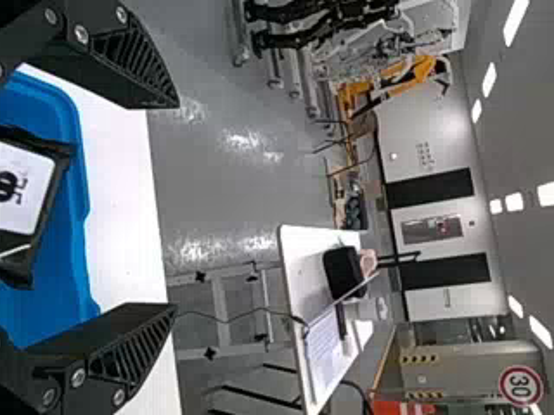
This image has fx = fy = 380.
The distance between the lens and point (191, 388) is 1.724 m.
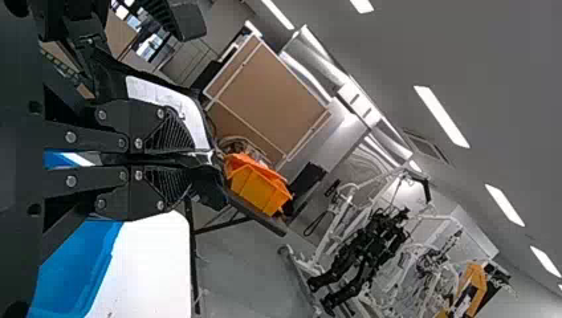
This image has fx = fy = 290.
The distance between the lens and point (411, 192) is 5.623 m.
